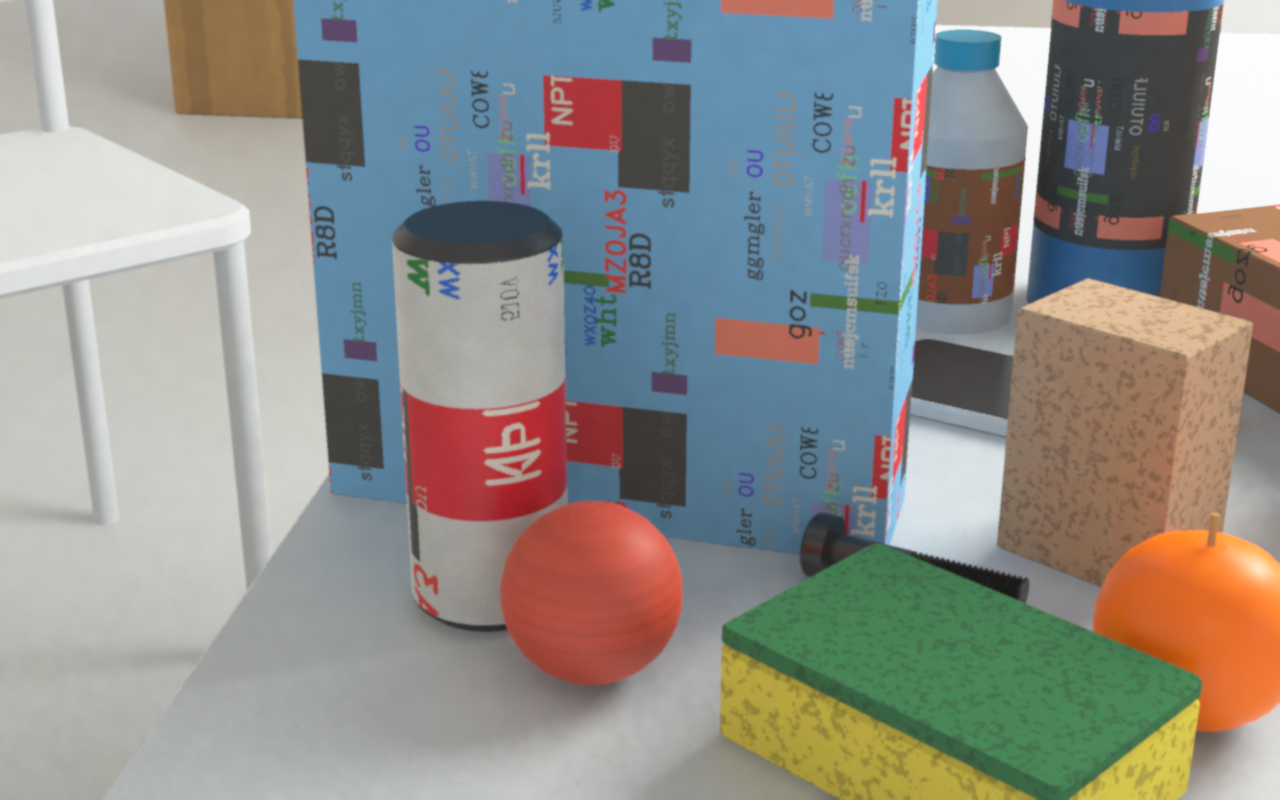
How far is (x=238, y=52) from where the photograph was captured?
372.0cm

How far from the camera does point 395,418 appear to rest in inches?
25.87

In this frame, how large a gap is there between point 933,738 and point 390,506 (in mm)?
271

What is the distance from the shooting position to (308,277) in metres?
2.824

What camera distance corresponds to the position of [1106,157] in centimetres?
81.1

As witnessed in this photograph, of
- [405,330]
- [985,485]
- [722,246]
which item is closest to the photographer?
[405,330]

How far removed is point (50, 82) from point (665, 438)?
4.572ft

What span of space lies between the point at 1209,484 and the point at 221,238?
114.0cm

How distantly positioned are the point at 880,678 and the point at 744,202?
17.7 centimetres

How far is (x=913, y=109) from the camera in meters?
0.566

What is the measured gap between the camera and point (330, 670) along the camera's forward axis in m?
0.562

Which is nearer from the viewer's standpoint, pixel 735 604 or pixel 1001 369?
pixel 735 604

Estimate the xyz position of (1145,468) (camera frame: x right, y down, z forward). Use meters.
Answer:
(0.167, 0.023, 0.585)

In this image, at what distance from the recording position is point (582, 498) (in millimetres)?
648

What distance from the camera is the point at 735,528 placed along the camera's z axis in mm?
636

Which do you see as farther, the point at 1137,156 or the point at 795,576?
the point at 1137,156

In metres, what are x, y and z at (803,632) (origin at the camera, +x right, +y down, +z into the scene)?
(0.047, 0.067, 0.510)
